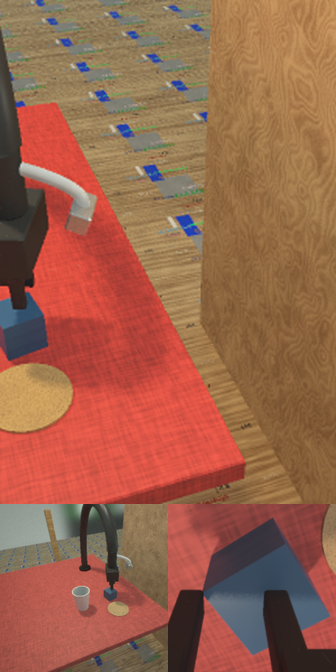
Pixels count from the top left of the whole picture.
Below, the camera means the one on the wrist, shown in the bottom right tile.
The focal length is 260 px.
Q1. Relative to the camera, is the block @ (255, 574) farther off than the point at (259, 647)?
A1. no

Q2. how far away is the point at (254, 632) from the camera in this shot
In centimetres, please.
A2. ~14.5cm

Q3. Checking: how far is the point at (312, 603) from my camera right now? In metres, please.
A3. ~0.137m

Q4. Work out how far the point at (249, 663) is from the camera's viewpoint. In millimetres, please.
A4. ~225mm

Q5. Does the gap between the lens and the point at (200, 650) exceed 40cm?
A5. no

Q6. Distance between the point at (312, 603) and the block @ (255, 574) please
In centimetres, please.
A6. ~3.4cm

